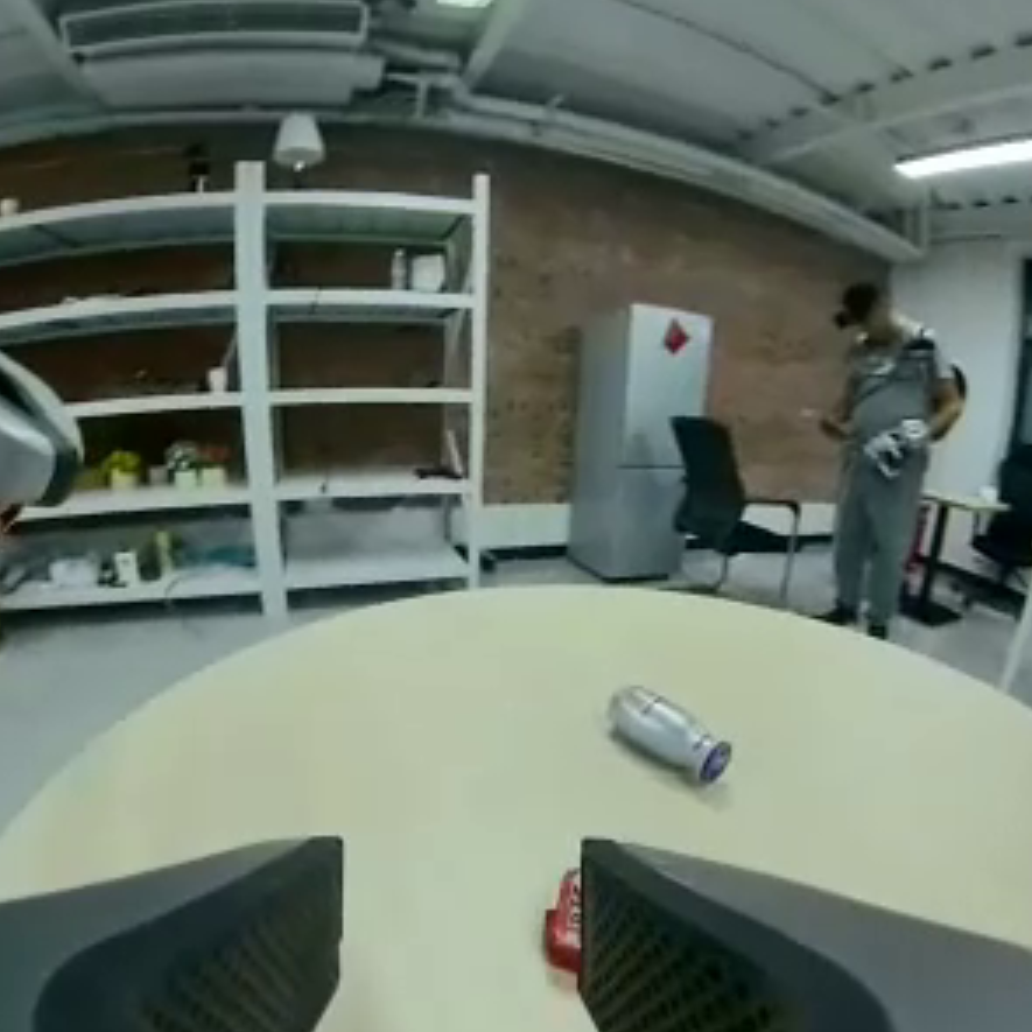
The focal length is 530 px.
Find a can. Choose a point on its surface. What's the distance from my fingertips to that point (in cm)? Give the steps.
Where the fingertips would meet: at (433, 841), depth ≈ 10.7 cm
Can: at (666, 732), depth ≈ 39.2 cm
Ahead = object depth - fingertip depth = 39.2 - 10.7 = 28.5 cm
Right of the fingertips ≈ 16.3 cm
Down from the fingertips ≈ 5.7 cm
Total distance = √(ahead² + right² + down²) = √(28.5² + 16.3² + 5.7²) = 33.3 cm
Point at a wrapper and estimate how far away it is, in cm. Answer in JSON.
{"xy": [561, 918], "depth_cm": 25.6}
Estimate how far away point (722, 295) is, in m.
3.035
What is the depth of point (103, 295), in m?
2.108
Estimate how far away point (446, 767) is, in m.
0.408
